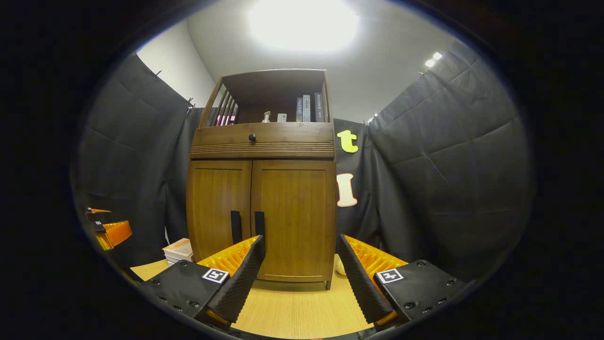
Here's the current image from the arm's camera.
[INFO] line length pixel [184, 135] to the round knob located at [252, 137] (cm): 100
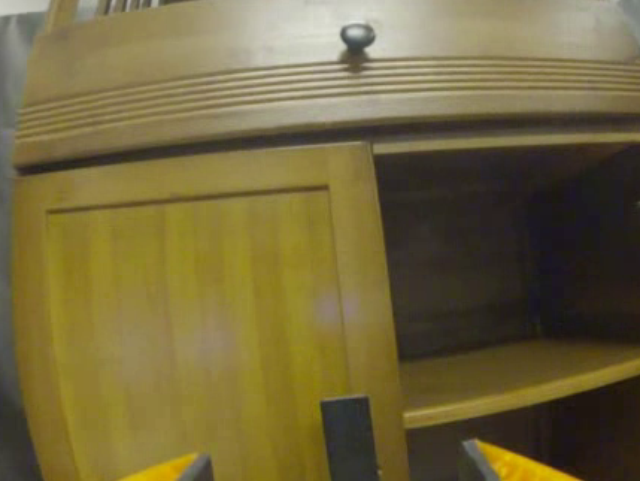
[INFO] line length the inner shelf located at [531, 377] to the wooden shoe cabinet located at [337, 82] (cm): 34
